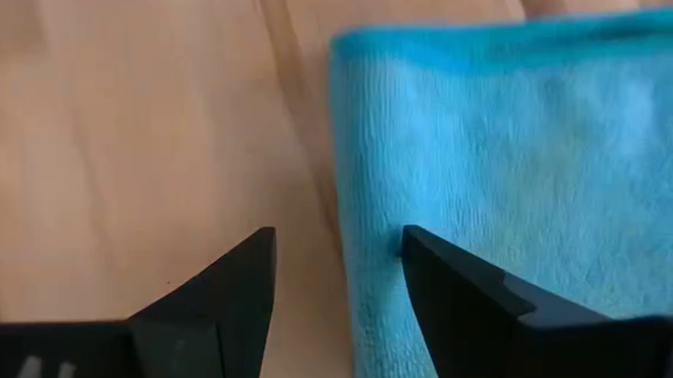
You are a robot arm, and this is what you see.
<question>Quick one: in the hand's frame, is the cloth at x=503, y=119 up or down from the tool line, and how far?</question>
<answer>Up: 2.9 cm.</answer>
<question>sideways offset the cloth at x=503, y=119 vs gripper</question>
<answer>Right: 5.9 cm.</answer>
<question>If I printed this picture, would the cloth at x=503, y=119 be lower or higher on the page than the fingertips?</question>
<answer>Higher.</answer>
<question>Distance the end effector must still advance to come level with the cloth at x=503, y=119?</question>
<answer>3.7 cm.</answer>
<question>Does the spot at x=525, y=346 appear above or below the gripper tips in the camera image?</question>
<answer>Below.</answer>
